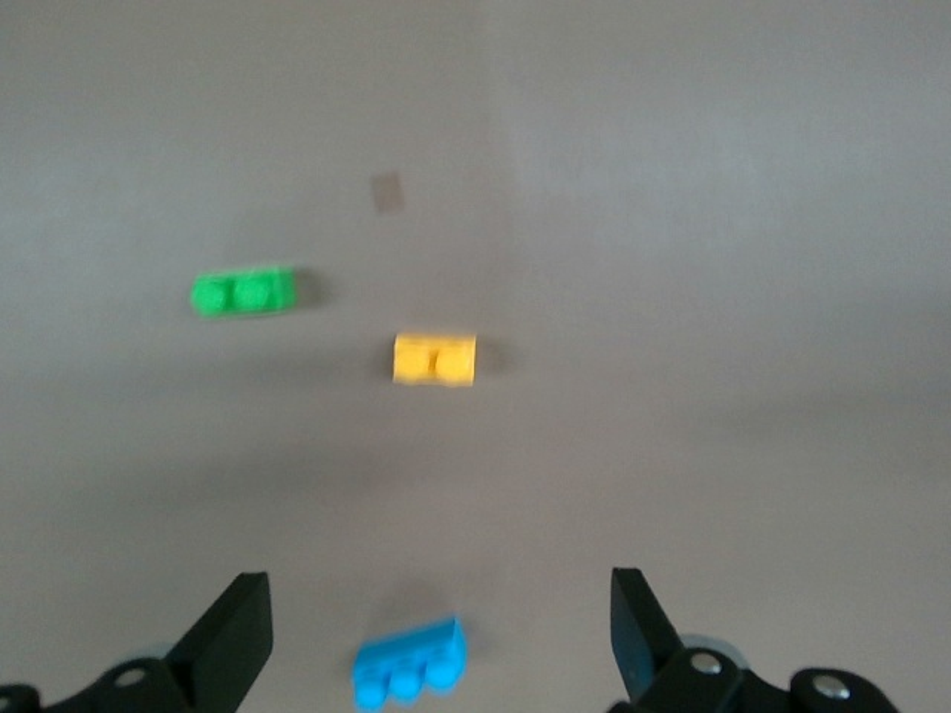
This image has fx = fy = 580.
Can you tell me how I should move the hand, sideways, vertically and forward or back, to get to the yellow block at (440, 360)?
Answer:
left: 2.1 centimetres, up: 3.9 centimetres and forward: 28.7 centimetres
